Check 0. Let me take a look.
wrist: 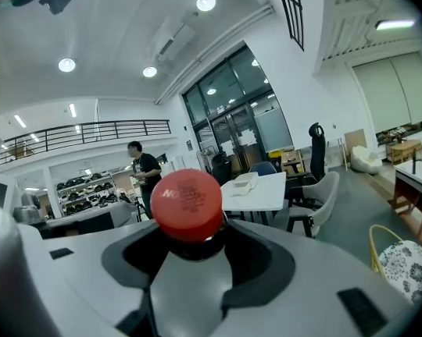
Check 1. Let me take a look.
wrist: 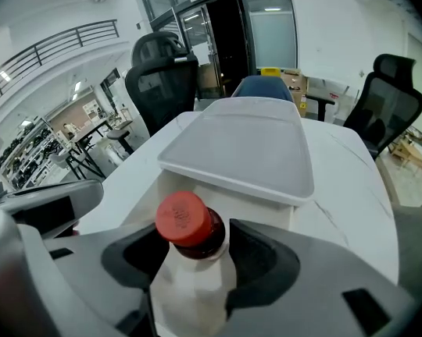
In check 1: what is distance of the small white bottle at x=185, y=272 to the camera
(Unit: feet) 0.4
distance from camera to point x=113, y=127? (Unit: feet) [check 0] 11.6
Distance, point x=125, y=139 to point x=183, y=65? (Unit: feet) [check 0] 12.4
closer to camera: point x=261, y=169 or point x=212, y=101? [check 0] point x=261, y=169
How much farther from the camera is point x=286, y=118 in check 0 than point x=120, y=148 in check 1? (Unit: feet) 3.0
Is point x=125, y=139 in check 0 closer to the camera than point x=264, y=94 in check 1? No.
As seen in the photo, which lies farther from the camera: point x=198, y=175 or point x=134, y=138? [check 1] point x=134, y=138
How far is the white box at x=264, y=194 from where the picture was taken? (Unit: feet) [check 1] 0.3
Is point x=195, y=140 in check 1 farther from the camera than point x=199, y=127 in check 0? No.
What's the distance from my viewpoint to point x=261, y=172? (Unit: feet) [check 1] 0.4
